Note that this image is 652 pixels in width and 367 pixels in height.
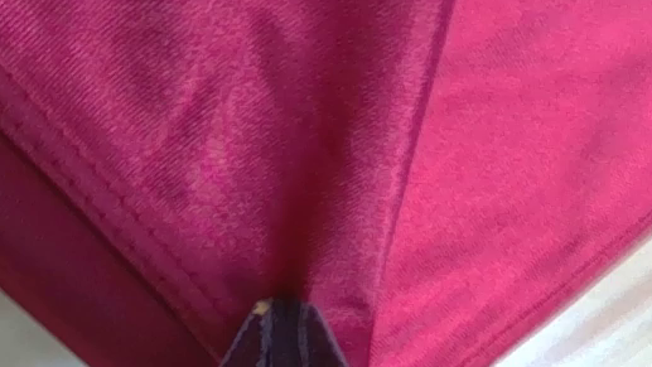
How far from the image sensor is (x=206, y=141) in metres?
0.135

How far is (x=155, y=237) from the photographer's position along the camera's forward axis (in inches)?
5.36

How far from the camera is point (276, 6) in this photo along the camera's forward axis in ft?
0.432

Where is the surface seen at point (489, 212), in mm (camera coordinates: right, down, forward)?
(32, 6, 165)

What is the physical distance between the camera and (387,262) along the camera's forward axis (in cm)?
15.8

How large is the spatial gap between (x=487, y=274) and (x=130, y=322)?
74mm

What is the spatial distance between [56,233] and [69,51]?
3.0cm

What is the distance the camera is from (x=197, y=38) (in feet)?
0.419

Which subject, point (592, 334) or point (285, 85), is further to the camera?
point (592, 334)

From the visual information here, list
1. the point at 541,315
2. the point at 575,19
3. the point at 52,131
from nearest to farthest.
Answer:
the point at 52,131 → the point at 575,19 → the point at 541,315

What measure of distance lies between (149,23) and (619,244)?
0.115 meters

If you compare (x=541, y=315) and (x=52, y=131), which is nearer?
(x=52, y=131)

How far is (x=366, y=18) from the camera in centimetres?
13.8

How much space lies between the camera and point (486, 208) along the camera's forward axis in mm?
164

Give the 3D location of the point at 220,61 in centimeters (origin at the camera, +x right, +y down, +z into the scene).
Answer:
(-1.7, -1.9, 13.1)

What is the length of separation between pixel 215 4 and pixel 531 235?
3.29 inches

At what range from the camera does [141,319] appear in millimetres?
141

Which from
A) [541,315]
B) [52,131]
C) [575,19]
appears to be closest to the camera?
[52,131]

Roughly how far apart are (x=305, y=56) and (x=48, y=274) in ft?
0.182

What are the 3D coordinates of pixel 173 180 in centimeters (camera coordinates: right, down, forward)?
(-2.5, 0.0, 13.4)

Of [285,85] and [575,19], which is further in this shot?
[575,19]

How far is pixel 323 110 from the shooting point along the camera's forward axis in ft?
0.462
